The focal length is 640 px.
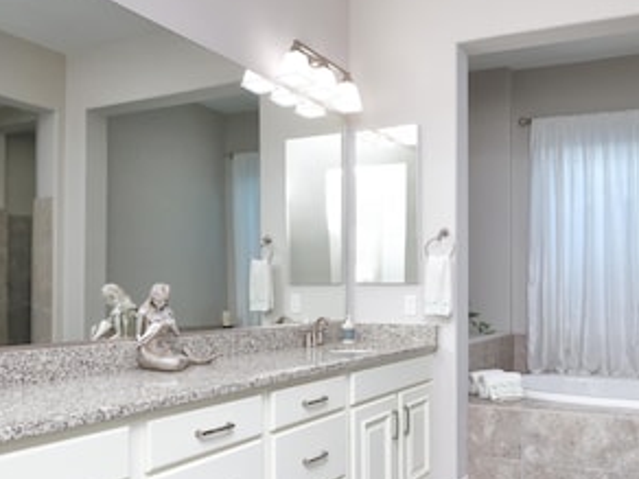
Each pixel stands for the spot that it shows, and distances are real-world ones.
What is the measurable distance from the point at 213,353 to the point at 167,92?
1002mm

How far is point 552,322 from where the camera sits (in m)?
4.29

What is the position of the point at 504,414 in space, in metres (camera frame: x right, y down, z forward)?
(0.95, 0.90, 3.12)

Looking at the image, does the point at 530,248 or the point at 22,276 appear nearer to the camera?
the point at 22,276

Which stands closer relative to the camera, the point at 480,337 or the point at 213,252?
the point at 213,252

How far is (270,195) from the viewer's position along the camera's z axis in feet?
10.0

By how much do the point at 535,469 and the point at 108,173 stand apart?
234 centimetres

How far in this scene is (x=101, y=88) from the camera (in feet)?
7.58

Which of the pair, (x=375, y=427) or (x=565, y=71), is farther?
(x=565, y=71)

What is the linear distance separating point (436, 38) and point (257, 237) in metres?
1.37

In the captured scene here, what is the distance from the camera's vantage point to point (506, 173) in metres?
4.58

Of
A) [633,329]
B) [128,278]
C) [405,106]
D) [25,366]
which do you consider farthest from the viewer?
[633,329]

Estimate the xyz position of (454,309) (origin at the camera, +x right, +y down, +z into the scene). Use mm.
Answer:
(677, 350, 3118)

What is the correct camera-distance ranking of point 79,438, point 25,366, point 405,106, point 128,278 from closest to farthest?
point 79,438 < point 25,366 < point 128,278 < point 405,106

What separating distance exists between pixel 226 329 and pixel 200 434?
3.21 feet

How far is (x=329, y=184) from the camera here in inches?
132

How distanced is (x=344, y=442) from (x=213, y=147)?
4.33 ft

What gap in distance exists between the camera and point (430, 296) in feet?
10.4

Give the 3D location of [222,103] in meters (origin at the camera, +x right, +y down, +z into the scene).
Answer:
(-0.38, -0.55, 2.81)

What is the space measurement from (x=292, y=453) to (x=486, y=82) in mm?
3459

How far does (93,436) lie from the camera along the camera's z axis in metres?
1.49

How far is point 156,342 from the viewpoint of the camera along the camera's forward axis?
2.28 m

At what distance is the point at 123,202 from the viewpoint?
239cm
